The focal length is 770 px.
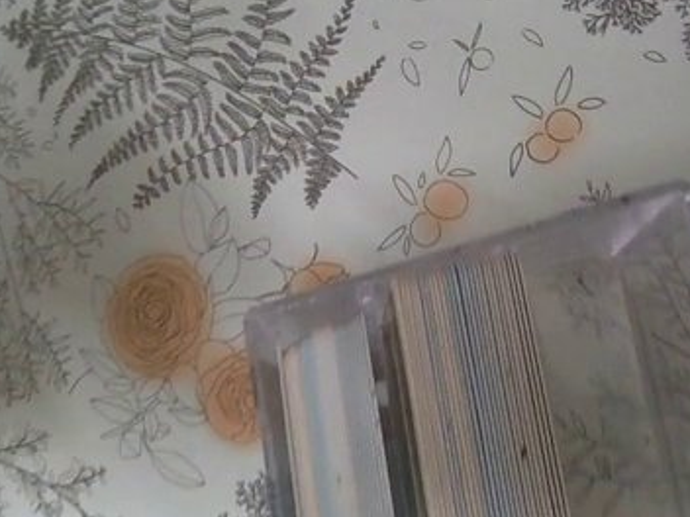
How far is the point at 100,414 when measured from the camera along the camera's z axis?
0.808 feet

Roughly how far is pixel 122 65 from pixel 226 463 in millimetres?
142

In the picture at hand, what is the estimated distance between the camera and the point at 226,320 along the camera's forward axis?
0.23 metres

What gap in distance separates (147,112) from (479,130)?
115mm

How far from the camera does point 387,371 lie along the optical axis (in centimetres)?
14.7

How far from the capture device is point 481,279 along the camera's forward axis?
13.5cm

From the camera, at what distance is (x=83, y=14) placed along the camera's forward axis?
285 millimetres

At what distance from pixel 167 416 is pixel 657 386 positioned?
0.468 feet

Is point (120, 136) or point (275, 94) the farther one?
point (120, 136)

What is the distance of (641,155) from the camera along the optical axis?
195 millimetres

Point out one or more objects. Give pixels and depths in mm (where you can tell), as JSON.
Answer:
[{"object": "clear box", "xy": [659, 396]}, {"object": "credit cards", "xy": [496, 496], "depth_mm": 127}]

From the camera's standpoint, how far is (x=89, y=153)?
0.886ft

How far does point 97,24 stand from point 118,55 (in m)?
0.02

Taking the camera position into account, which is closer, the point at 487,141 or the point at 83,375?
the point at 487,141

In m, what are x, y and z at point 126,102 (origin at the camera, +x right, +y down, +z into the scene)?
(-0.075, -0.053, 0.268)

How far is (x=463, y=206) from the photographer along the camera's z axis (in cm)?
21.2

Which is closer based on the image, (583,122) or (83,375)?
(583,122)

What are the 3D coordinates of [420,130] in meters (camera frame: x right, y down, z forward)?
(0.022, -0.037, 0.222)
